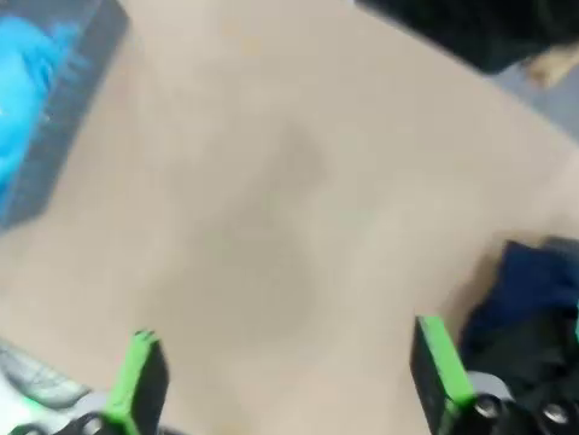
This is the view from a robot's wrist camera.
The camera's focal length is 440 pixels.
Q: Depth of pixel (241, 222) from the viewer? I need it in metres.
A: The photo places pixel (241, 222) at a depth of 0.513 m.
Q: How far does the camera sit from pixel (197, 305)? I need it in metres.
A: The z-distance from the camera to pixel (197, 305) is 0.519 m.
Q: Guess how far pixel (197, 1) is from the lens. I need it in metres.
A: The z-distance from the camera to pixel (197, 1) is 0.495 m.
Q: Along the viewing direction, how far away is pixel (186, 238)? I need it in metres.
A: The depth of pixel (186, 238) is 0.513 m.
Q: Based on this photo, what's the distance between pixel (197, 305) and pixel (321, 283)? I need it in metres.
A: Taking depth into account, pixel (197, 305) and pixel (321, 283) are 0.153 m apart.
Q: Say how far pixel (229, 40) is from pixel (197, 1). I need it in metres.
A: A straight line from pixel (229, 40) to pixel (197, 1) would be 0.070 m long.
Q: How far is pixel (422, 122) from where the picture was taken? I need it in metres.
A: The depth of pixel (422, 122) is 0.510 m.
